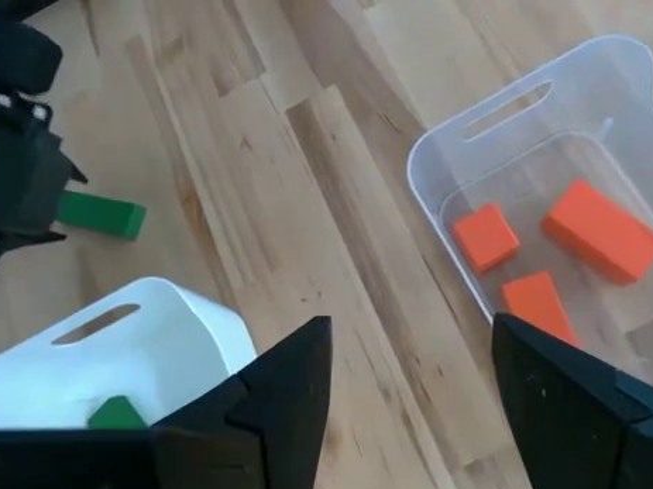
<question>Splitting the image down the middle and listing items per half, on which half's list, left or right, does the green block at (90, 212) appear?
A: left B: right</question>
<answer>A</answer>
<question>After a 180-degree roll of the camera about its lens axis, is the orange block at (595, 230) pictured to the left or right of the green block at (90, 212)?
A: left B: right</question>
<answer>A</answer>
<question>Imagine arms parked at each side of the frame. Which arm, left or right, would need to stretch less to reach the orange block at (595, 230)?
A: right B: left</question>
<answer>A</answer>
